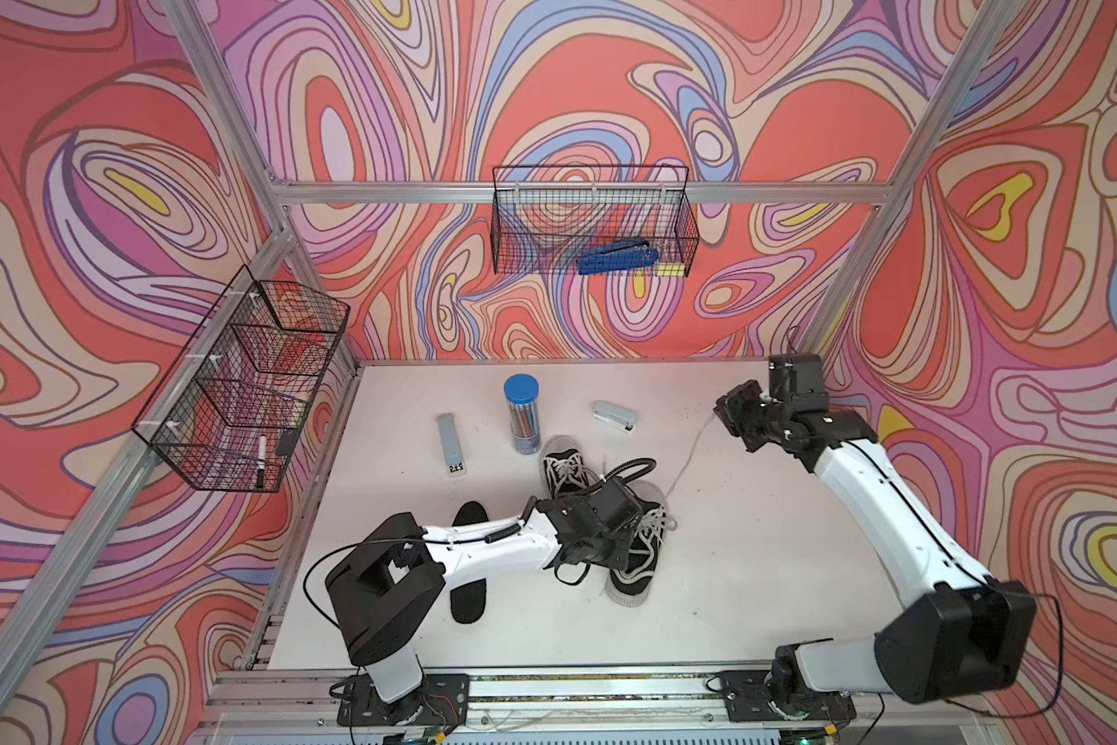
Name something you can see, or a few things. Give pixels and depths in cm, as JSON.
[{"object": "blue object in basket", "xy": [639, 254], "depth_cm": 88.2}, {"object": "grey remote control", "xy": [453, 451], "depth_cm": 97.6}, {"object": "aluminium base rail", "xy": [566, 716], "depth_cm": 74.0}, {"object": "grey blue stapler", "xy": [621, 419], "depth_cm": 106.4}]
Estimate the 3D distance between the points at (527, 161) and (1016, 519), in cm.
97.6
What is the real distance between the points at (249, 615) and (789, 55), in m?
1.34
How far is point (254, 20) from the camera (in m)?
0.72
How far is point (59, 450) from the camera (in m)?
0.54
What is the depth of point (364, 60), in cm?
76.7
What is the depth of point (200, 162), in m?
0.75
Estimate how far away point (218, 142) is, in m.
0.79
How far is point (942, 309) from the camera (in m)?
0.81
